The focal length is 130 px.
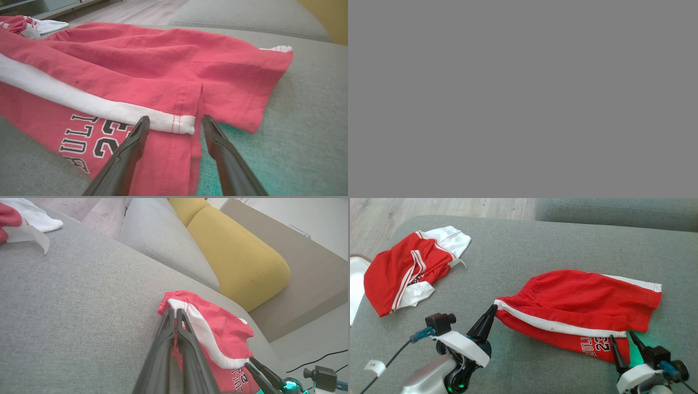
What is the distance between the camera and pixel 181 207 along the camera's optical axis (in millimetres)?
1816

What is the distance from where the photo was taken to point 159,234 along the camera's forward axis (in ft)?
2.134

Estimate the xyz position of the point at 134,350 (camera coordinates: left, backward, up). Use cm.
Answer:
(5.2, -17.4, -7.1)

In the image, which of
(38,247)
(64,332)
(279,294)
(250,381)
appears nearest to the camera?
(64,332)

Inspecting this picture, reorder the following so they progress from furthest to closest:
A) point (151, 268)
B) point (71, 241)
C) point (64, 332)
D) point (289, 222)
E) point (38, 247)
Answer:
1. point (289, 222)
2. point (151, 268)
3. point (71, 241)
4. point (38, 247)
5. point (64, 332)

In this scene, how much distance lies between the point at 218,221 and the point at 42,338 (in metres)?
1.355

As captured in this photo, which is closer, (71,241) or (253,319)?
(71,241)

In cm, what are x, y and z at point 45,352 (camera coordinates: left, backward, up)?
(12.1, -11.9, -5.4)

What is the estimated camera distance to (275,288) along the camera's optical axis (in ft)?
2.677

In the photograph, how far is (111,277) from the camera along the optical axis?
23.2 cm

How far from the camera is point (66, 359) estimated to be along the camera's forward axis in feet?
0.414

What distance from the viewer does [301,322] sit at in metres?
0.872

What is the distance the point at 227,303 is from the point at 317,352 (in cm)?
87.2

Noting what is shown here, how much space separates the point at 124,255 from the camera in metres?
0.313

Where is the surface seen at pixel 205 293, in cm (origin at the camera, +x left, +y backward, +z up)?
(-11.1, -46.4, 1.0)

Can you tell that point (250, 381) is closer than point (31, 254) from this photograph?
No

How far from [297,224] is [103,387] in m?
1.771

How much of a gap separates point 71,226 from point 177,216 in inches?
64.92

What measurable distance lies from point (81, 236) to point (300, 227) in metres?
1.668

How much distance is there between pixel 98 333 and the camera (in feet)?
0.524

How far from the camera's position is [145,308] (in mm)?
233

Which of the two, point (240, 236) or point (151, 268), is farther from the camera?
point (240, 236)

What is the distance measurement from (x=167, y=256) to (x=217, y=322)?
0.389 m
